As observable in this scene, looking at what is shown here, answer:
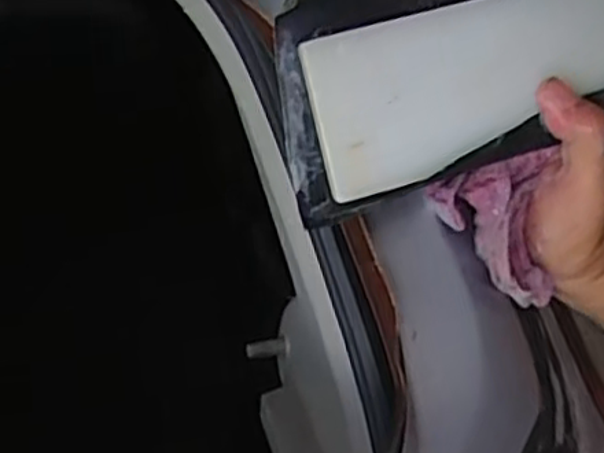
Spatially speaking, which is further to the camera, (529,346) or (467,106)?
(529,346)

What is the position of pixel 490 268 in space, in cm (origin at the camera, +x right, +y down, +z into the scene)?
(9.7, 2.1, 43.7)

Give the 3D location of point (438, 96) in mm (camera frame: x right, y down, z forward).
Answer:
(65, -62, 399)

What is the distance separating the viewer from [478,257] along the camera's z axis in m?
0.45

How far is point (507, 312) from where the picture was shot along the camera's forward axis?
0.45 m

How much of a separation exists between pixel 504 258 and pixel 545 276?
33mm

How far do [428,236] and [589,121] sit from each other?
0.329 ft

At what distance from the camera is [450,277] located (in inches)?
17.46

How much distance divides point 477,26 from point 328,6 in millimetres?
73

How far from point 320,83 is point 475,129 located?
78mm

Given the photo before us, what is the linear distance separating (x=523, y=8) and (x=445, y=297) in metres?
0.15

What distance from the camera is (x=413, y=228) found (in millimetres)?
443

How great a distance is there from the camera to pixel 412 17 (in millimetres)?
396

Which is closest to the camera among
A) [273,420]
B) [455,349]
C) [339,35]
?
[339,35]

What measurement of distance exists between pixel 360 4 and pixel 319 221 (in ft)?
0.34

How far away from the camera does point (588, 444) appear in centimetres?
45.1

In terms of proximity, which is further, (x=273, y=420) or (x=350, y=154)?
(x=273, y=420)

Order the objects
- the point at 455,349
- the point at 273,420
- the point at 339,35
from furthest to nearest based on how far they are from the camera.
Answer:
the point at 273,420 > the point at 455,349 > the point at 339,35

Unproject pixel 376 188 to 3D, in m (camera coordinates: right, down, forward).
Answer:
(0.036, -0.018, 0.404)

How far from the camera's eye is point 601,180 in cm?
40.7

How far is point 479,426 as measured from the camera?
1.363ft

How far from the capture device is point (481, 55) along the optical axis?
40.0 cm

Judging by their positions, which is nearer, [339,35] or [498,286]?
[339,35]
